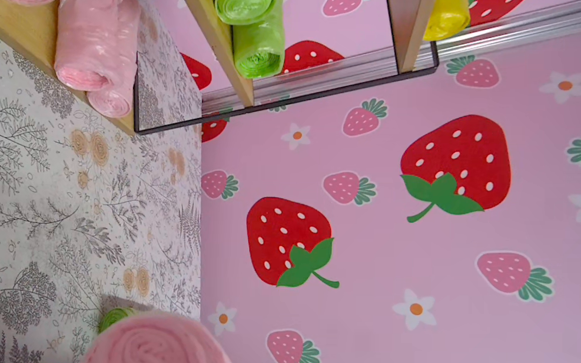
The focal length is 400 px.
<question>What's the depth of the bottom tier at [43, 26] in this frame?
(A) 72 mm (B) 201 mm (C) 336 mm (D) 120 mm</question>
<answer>(C)</answer>
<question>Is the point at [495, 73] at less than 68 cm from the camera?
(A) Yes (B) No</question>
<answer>(B)</answer>
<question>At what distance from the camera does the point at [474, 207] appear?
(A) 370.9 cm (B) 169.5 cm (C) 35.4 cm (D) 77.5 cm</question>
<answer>(D)</answer>
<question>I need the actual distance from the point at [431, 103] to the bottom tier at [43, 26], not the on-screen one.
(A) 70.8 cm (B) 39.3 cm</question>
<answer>(A)</answer>
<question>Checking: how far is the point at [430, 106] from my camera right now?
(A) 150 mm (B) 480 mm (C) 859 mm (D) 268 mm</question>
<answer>(C)</answer>
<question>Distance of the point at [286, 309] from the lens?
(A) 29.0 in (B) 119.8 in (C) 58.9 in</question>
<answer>(A)</answer>
